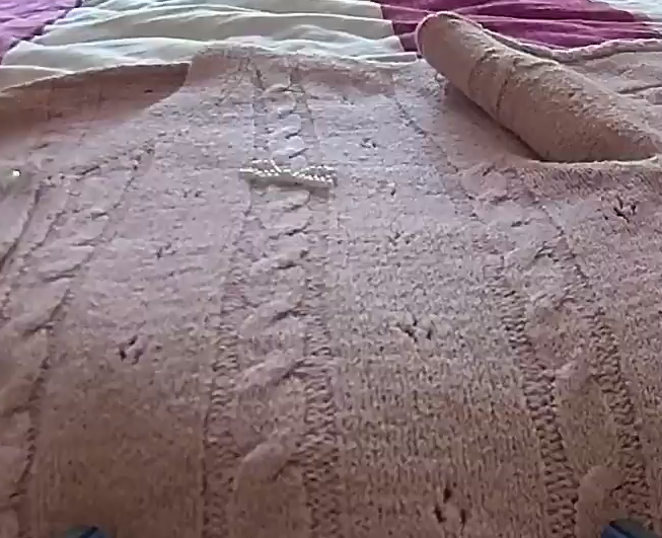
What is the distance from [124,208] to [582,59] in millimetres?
253

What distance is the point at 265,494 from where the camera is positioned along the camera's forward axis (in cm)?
13.8

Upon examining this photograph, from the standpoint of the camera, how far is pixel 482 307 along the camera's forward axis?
0.183 m

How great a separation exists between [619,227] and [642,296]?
0.032 m

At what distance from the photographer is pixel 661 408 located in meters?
0.146

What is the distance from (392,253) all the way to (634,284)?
0.067 m

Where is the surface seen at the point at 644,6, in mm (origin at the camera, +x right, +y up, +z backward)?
(254, 223, -557)

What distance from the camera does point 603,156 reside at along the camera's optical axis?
24.8 cm

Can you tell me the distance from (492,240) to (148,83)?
0.782 ft

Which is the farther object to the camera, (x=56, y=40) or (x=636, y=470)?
(x=56, y=40)

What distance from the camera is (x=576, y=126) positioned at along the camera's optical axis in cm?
25.8

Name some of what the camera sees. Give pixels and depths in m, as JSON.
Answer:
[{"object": "cardigan", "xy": [302, 339], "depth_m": 0.174}]

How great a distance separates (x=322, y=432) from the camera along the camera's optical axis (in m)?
0.149

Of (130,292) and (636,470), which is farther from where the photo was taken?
(130,292)

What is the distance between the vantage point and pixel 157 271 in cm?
20.6

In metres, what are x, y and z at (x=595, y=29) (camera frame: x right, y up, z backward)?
(0.170, 0.160, -0.453)

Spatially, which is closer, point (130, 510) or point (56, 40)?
point (130, 510)

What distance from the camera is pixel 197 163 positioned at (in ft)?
0.947
